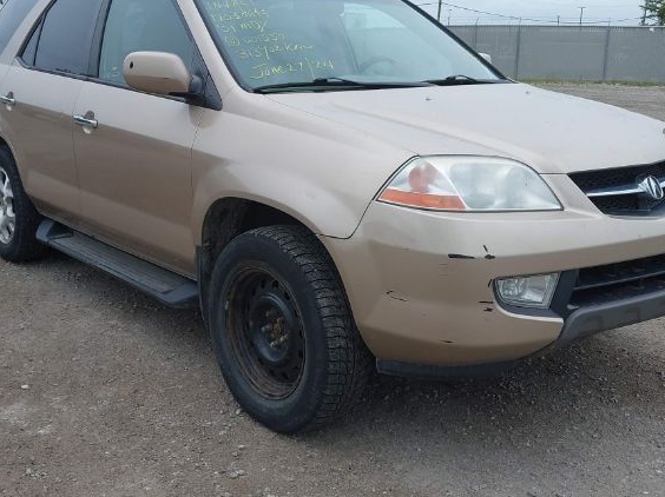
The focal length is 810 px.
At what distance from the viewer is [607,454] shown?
3165 millimetres

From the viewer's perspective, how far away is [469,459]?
3110 mm

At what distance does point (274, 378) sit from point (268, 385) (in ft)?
0.12

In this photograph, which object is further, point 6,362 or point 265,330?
point 6,362

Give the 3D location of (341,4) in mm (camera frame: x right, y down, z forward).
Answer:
(45, -1258, 4119)

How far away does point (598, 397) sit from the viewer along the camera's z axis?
3619 mm

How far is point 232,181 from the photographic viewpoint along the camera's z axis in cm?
320

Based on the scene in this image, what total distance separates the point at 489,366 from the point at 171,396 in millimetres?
1501

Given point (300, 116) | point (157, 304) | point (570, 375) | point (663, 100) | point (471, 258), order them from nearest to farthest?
point (471, 258) < point (300, 116) < point (570, 375) < point (157, 304) < point (663, 100)

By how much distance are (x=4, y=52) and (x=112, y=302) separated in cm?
183

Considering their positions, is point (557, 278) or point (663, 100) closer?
point (557, 278)

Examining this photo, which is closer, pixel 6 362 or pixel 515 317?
pixel 515 317

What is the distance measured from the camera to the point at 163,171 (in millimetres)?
3622

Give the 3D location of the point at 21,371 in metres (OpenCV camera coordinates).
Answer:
(-1.46, 0.58, 3.82)

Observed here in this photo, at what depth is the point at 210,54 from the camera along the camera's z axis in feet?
11.4

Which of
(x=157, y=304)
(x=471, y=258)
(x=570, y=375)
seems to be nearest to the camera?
(x=471, y=258)

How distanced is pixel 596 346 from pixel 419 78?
1621 millimetres

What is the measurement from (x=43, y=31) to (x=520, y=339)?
3.59m

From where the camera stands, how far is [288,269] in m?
2.93

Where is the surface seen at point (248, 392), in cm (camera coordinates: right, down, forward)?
(-34, 59, 333)

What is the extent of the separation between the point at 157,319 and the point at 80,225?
69 centimetres

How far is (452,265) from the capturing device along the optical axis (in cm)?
260

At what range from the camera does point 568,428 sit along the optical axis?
335 cm
